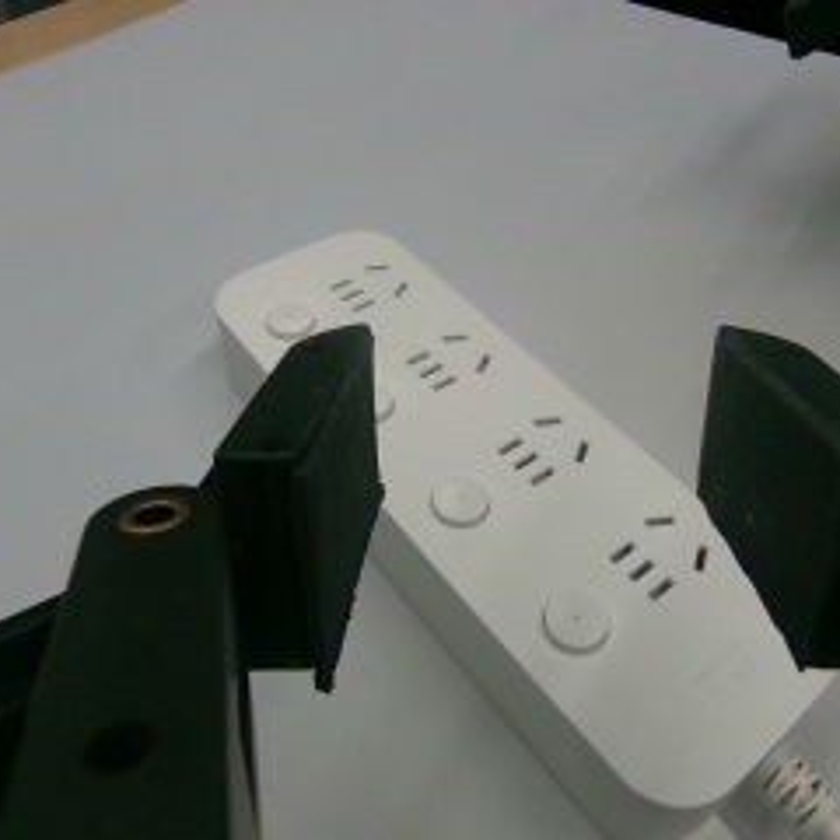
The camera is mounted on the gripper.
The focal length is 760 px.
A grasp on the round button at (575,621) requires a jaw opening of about 0.6in.
